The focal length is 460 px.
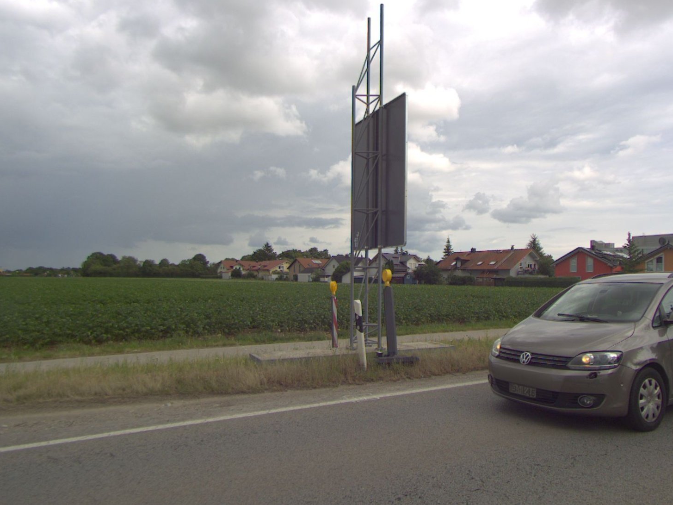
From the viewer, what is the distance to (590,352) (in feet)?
15.4

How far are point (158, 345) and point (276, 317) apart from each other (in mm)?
4139

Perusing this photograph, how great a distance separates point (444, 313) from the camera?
1664 centimetres

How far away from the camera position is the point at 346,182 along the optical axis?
9333 mm

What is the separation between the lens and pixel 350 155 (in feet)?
31.1

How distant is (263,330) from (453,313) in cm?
765

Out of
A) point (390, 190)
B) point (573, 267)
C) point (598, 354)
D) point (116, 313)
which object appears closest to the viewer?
point (598, 354)

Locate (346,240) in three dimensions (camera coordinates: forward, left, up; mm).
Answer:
(8231, -193, 205)

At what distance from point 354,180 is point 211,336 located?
588cm

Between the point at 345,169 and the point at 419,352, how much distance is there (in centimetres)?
333

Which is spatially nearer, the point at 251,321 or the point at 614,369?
the point at 614,369

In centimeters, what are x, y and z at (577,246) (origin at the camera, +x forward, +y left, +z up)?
(6560, -3592, 89)

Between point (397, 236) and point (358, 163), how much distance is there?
202cm

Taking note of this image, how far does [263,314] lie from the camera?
1360 cm

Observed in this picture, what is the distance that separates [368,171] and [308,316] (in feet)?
20.8

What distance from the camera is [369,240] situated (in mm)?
8529

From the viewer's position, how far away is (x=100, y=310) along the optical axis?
42.1 feet

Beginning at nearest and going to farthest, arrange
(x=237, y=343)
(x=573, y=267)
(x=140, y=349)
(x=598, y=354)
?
(x=598, y=354) < (x=140, y=349) < (x=237, y=343) < (x=573, y=267)

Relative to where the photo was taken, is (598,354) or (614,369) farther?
(598,354)

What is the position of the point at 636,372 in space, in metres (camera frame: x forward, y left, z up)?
(4.44, -3.07, -1.17)

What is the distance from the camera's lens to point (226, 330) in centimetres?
1295

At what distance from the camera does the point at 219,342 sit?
38.2 feet

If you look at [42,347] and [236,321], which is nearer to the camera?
[42,347]
